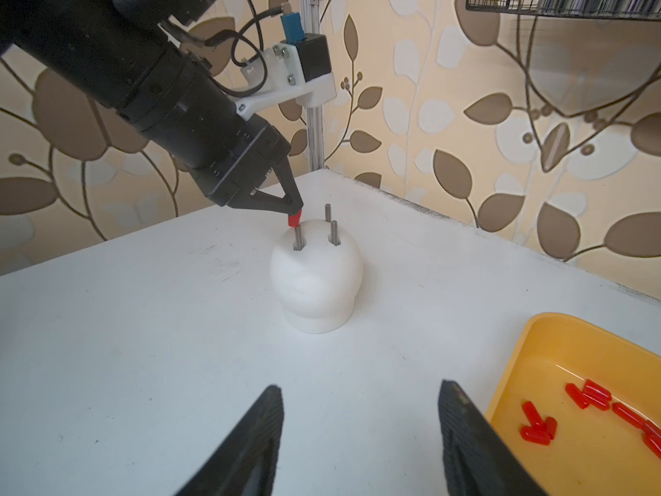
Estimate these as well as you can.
What is the true 3D distance from pixel (381, 103) to pixel (265, 129)? A rough figure will do.
496 millimeters
Pixel (152, 185) — depth? A rough figure will do.
625 millimeters
What's the distance between pixel (38, 113) and pixel (396, 167)? A rough figure will do.
639 millimeters
Measure pixel (152, 185) to pixel (367, 208), straight line. A rough figure will do.
462 millimeters
Say the depth of pixel (396, 167). A rough figure will do.
648 millimeters
